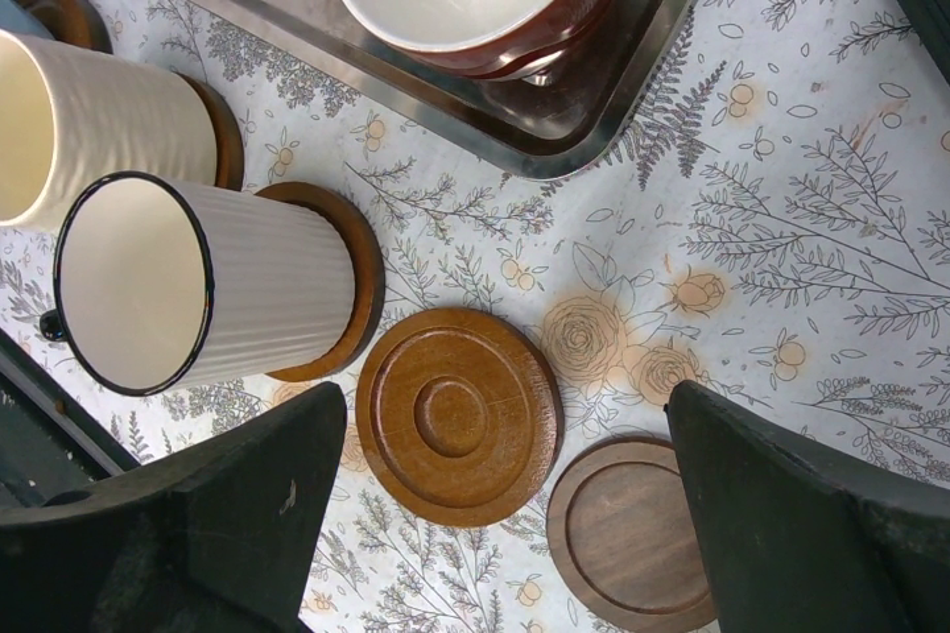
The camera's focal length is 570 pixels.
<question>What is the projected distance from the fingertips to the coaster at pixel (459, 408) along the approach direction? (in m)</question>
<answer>0.068</answer>
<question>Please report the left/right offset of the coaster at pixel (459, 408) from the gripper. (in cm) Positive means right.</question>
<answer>-2.4</answer>
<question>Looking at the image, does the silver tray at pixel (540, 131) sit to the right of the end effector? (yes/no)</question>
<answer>Yes.</answer>
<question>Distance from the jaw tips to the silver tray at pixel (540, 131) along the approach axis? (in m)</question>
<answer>0.156</answer>
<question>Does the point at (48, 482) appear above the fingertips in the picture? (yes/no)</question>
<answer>No.</answer>
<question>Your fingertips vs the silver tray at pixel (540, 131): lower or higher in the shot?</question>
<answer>Lower.</answer>
